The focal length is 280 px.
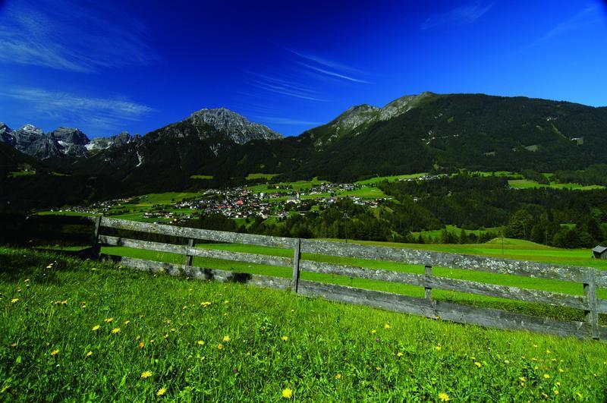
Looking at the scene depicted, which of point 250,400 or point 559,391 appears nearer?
point 250,400

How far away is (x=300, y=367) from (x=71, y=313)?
394cm

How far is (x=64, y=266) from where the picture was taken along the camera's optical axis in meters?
8.17

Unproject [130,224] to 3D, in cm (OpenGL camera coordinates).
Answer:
(-626, -82, -1028)

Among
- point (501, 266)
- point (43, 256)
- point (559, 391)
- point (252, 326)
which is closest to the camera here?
point (559, 391)

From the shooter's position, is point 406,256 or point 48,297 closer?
point 48,297

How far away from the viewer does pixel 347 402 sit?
282cm

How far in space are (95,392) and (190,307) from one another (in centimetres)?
291

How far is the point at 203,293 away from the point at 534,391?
6226mm

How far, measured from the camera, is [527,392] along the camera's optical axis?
3215 millimetres

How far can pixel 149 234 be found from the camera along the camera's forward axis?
176ft

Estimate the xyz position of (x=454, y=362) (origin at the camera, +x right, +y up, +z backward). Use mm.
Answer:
(2055, -2195, -3883)

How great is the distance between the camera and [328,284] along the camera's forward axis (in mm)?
7906

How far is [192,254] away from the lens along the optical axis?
9.41 meters

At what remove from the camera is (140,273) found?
877 cm

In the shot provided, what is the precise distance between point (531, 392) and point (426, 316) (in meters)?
3.68

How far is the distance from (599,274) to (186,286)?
990 cm

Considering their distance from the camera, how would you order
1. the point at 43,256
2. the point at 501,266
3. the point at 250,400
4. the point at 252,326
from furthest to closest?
the point at 43,256 → the point at 501,266 → the point at 252,326 → the point at 250,400

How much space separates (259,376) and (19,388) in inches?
87.1

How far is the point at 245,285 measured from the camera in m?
8.32

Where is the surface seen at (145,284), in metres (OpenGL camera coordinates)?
(-4.09, -2.14, -7.36)

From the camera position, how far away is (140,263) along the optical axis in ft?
31.9

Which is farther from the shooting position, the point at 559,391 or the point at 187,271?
the point at 187,271
